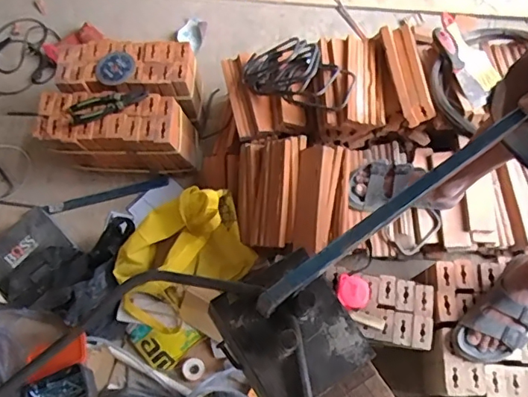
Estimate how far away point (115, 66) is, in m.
1.276
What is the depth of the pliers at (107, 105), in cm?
124.6
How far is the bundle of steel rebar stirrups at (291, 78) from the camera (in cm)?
117.6
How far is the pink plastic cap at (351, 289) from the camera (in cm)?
104.8
